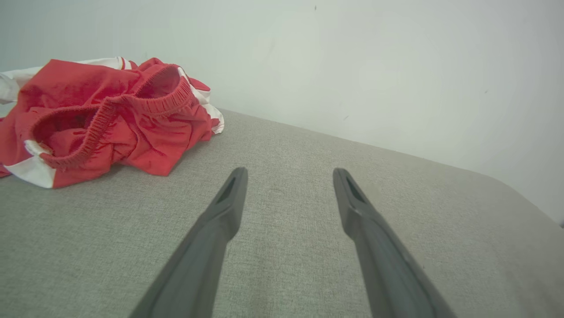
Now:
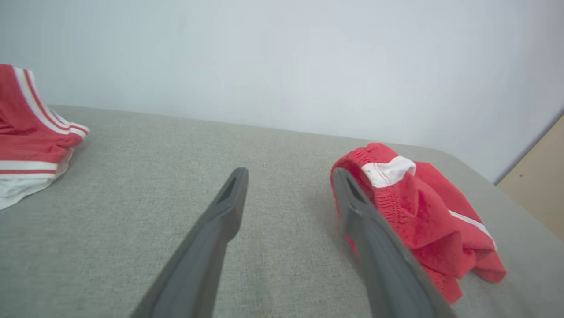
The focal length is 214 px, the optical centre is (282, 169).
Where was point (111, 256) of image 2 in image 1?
hidden
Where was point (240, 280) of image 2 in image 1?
[316, 226]
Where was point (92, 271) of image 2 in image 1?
hidden
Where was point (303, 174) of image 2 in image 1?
[361, 170]
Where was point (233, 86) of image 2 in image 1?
[301, 98]
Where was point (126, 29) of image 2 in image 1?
[227, 47]
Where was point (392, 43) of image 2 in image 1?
[452, 69]
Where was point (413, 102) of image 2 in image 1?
[471, 128]
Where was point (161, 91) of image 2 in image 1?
[243, 97]
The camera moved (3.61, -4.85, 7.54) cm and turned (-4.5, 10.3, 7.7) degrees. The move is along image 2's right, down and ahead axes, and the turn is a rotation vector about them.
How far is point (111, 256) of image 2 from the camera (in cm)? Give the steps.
Same point in image 1: hidden, so can't triangulate
Estimated depth ≈ 16.3 cm
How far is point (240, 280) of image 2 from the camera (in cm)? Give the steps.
Same point in image 1: (316, 226)
Lens distortion: small
Without the rotation = (316, 226) rotated by (4.5, -10.3, -7.7) degrees = (283, 205)
Disparity in y = 205 − 280 = -75 px
Pixels from centre = 205 − 169 = 36 px
Depth = (focal length × move down − pixels from centre × move ahead) ÷ disparity = (214 × (-4.85) − 36 × 7.54) ÷ (-75) = (-1037.9 − 271.44) ÷ (-75) = -1309.34 ÷ (-75) = 17.5 cm
